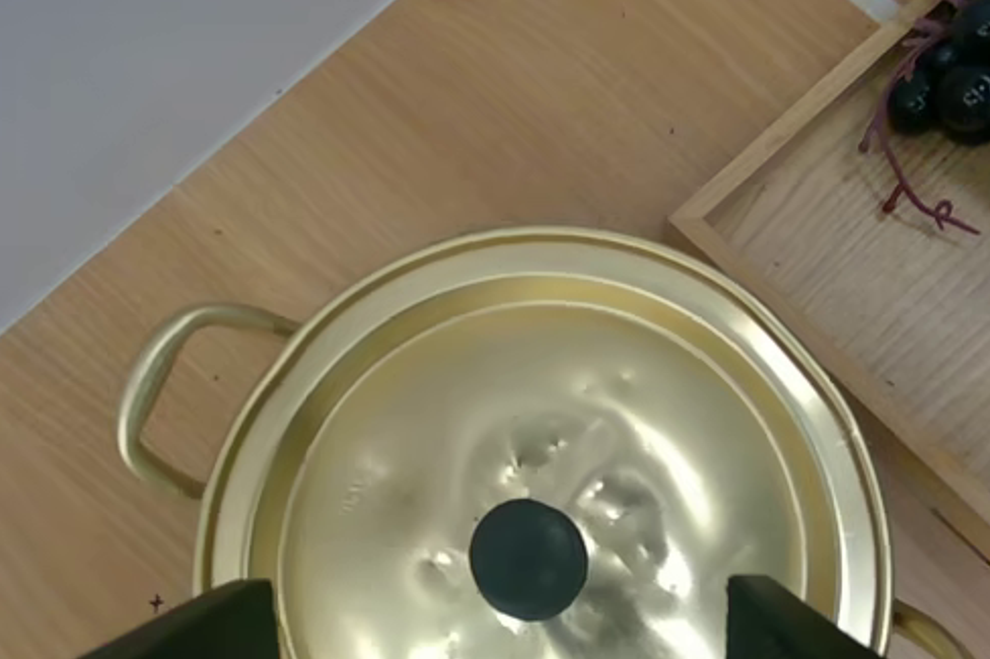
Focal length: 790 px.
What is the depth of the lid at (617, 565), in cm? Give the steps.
Physical size ≈ 17.0 cm
Edge pixels: (199, 565), (887, 565)
Size in the image = 887 - 199 = 688 px
Depth = focal length × physical size / size in the image = 790 × 17.0 / 688 = 19.5 cm
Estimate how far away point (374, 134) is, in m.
0.298
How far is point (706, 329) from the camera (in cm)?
20.4
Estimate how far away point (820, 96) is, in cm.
26.9
